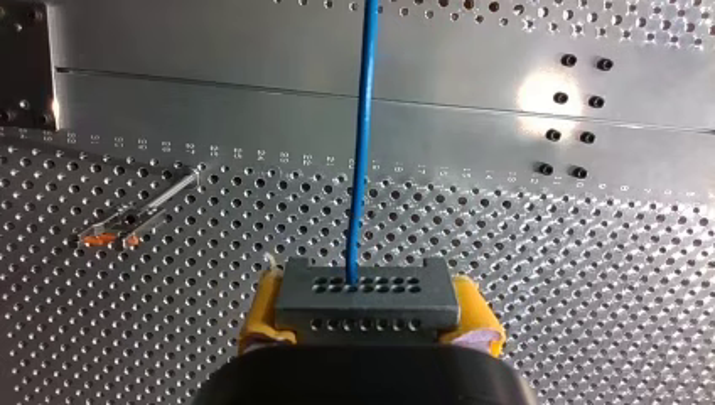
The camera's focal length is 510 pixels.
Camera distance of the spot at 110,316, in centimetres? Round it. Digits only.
48
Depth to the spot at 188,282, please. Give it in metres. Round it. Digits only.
0.47
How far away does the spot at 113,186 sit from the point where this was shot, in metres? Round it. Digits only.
0.44
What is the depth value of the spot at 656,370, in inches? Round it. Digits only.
20
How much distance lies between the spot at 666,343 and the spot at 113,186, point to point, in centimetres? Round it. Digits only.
54
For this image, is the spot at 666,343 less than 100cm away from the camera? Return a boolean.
True
